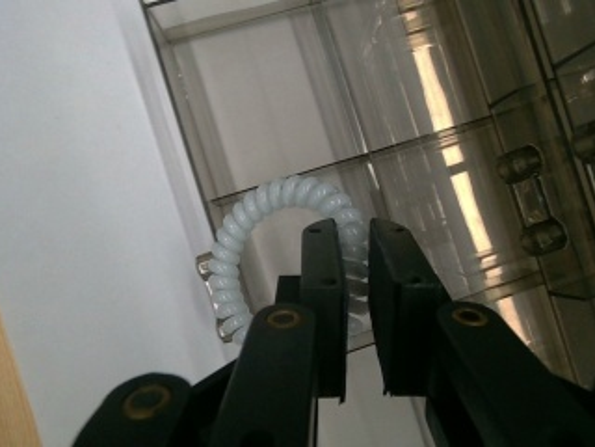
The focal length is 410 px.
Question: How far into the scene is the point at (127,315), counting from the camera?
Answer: Approximately 17.1 cm

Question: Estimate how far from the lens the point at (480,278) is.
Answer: Approximately 18.1 cm

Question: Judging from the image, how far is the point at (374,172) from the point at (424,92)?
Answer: Approximately 4.4 cm

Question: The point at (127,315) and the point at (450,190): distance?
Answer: Approximately 15.1 cm

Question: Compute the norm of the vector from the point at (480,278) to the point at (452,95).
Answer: Approximately 8.5 cm

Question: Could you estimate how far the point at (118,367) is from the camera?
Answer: Approximately 17.0 cm

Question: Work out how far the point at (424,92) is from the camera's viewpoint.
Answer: Approximately 18.2 cm

